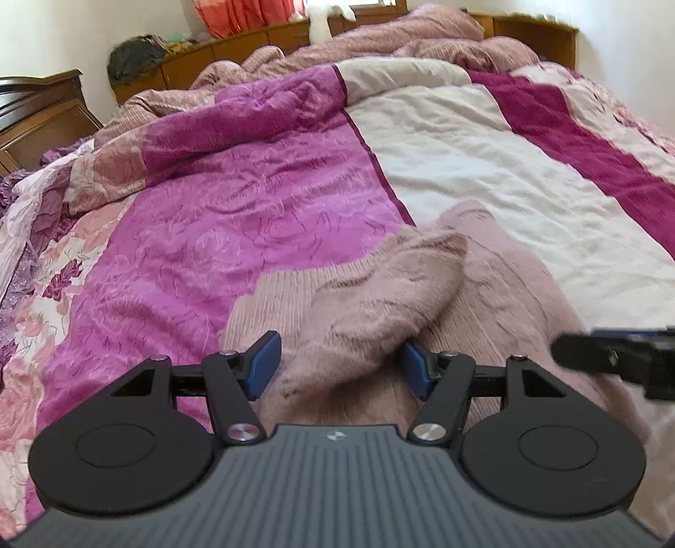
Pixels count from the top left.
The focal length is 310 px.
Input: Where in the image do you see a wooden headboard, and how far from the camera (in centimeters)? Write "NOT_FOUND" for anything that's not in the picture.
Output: 530,33, 139.8 centimetres
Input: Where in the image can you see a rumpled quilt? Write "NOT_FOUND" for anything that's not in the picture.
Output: 261,178
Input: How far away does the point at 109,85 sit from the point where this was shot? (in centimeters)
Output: 146.8
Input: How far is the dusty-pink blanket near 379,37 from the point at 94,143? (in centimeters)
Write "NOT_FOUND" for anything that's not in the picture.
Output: 88.9
